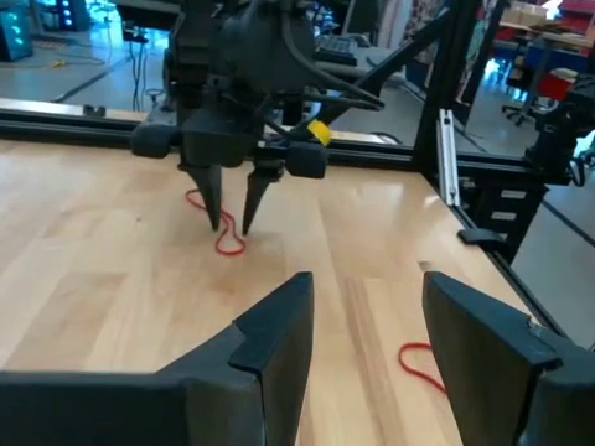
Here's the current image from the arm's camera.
How big is the depth gap between the point at (67, 174) and the point at (348, 262)? In cm, please. Tell me briefly. The point at (67, 174) is 10.7 cm farther back.
Distance of the point at (464, 398) from the lens? In cm, please. Tell me briefly. 7.9 cm, roughly.
What's the range from the camera to the point at (542, 21)? In cm, please. Tell me briefly. The camera is 405.5 cm from the point at (542, 21).
Report the depth value at the point at (507, 45). In cm, please. Tell me briefly. It's about 440.0 cm away.
Tell me how far into the scene the point at (590, 358) sits, measured from the camera. In cm, please. Tell me briefly. It's 5.8 cm away.
Where along the depth axis is the point at (465, 270), counting from the camera? In cm, please. Tell me briefly. 41.4 cm from the camera.
Please estimate how far the point at (542, 21) lies from the point at (507, 45). In cm, please. Tell me briefly. I get 41.5 cm.
